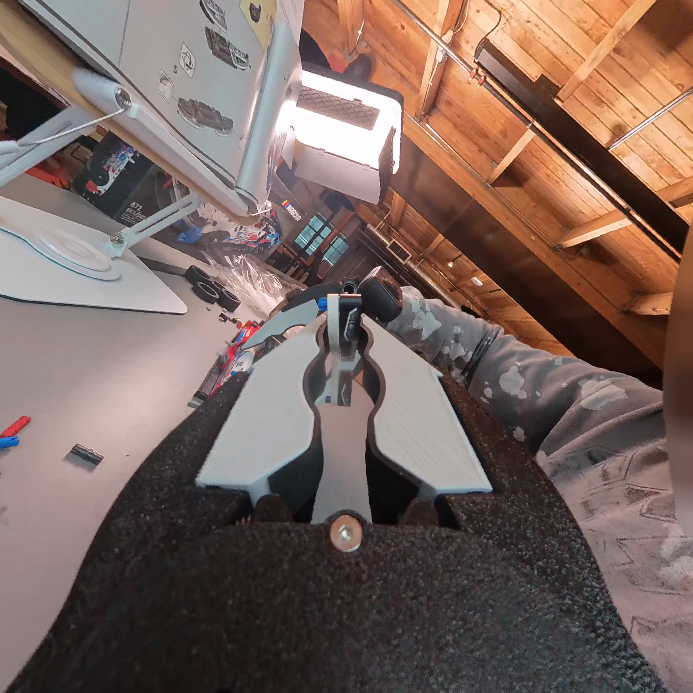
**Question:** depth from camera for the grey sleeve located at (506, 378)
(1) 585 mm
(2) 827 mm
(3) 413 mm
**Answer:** 3

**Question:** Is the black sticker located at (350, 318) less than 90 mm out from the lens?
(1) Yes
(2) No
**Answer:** 2

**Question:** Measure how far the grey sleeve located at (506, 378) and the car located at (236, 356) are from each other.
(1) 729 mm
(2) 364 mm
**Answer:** 2

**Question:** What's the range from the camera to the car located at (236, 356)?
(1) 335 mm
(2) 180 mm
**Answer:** 1

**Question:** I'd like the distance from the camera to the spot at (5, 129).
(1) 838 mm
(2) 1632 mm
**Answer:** 2

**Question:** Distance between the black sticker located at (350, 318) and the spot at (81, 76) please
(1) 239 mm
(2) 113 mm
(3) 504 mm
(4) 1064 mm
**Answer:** 1

